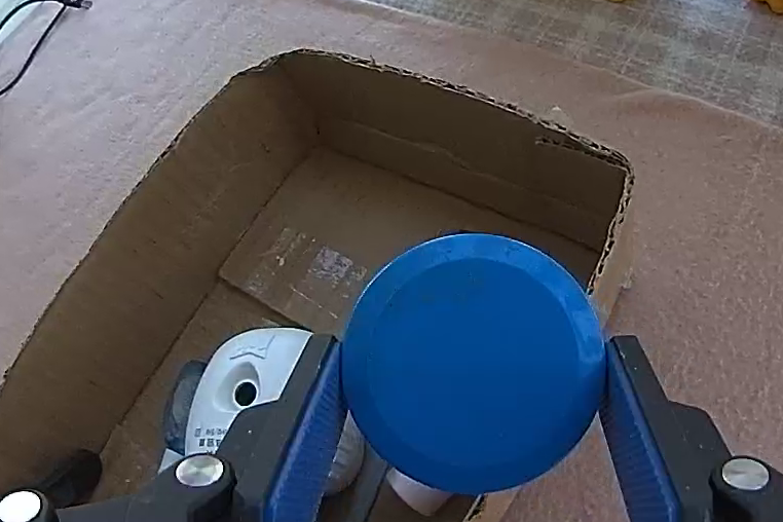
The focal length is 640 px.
**To end up at the cardboard box @ (315, 165), does the round blue lid have to move farther from the camera or closer to it?**
Farther

**In the frame, is the round blue lid to the right or to the left of the cardboard box @ (315, 165)?**
Right

**Can you tell me if the round blue lid is too wide for a gripper that opens to 0.02 m? Yes or no?**
Yes

**Ignoring left and right, is the round blue lid up or down from the cardboard box @ (315, 165) in the picture?**
Down

